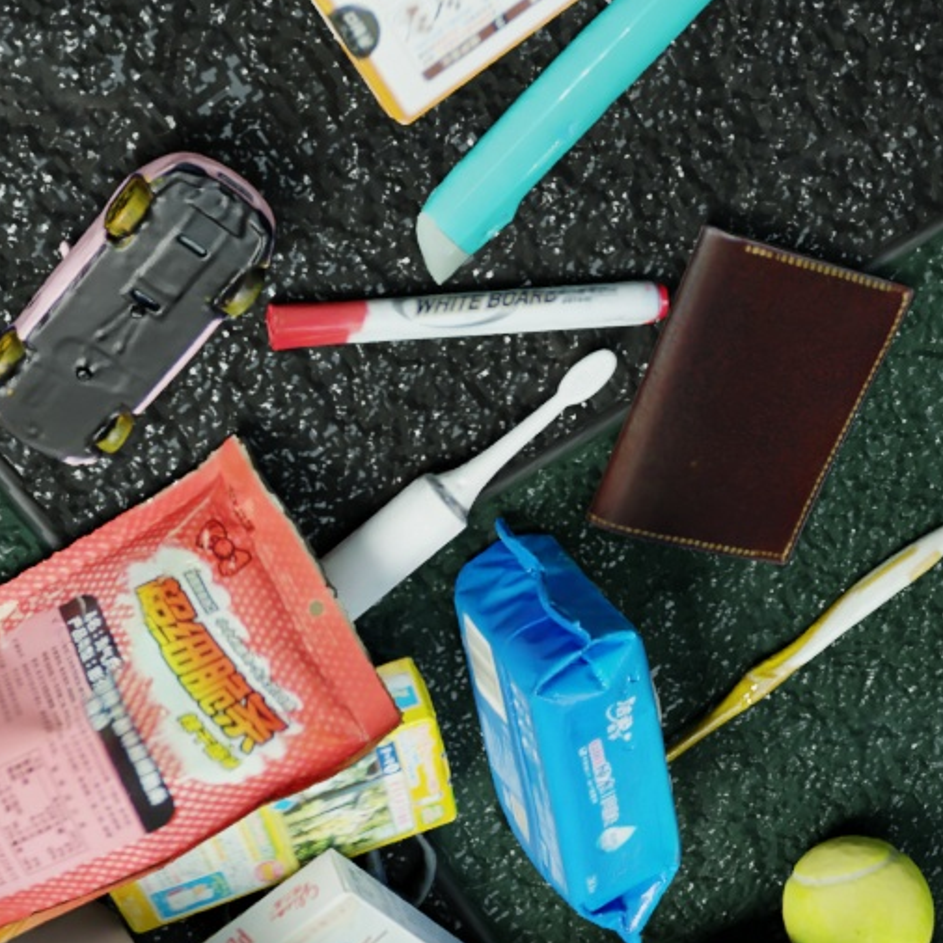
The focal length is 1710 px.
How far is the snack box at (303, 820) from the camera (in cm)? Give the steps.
Edges: (110, 895), (449, 774)
Real span: about 13.9 cm
Span in the image = sqrt((449 - 110)^2 + (895 - 774)^2) = 360 px
Distance = focal length * real span / span in the image = 1710 * 13.9 / 360 = 66.0 cm
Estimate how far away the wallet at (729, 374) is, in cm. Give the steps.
Edges: (806, 255), (690, 546)
Real span: about 12.0 cm
Span in the image = sqrt((806 - 690)^2 + (546 - 255)^2) = 313 px
Distance = focal length * real span / span in the image = 1710 * 12.0 / 313 = 65.6 cm
